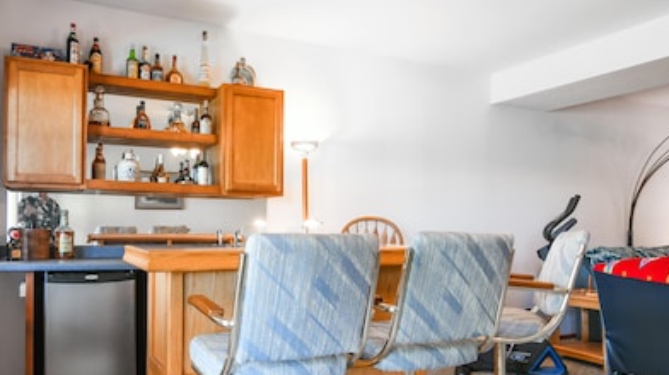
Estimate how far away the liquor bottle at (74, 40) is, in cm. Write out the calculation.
Opposite edges: (73, 22), (73, 63)
True span ≈ 26.1 cm
Span in pixels = 63 - 22 = 41 px
Focal length ≈ 550 px
Distance from the camera = focal length · true span / span in pixels = 550 · 26.1 / 41 = 350.1 cm
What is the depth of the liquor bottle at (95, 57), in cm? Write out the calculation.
Opposite edges: (95, 36), (94, 72)
True span ≈ 23.1 cm
Span in pixels = √((95 - 94)² + (72 - 36)²) = 36 px
Distance from the camera = focal length · true span / span in pixels = 550 · 23.1 / 36 = 352.9 cm
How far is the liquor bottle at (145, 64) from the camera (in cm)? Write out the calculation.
Opposite edges: (146, 45), (144, 80)
True span ≈ 23.3 cm
Span in pixels = √((146 - 144)² + (80 - 45)²) = 35 px
Distance from the camera = focal length · true span / span in pixels = 550 · 23.3 / 35 = 366.1 cm
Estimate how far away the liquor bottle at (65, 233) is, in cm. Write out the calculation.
Opposite edges: (65, 208), (65, 258)
True span ≈ 30.3 cm
Span in pixels = 258 - 208 = 50 px
Distance from the camera = focal length · true span / span in pixels = 550 · 30.3 / 50 = 333.3 cm
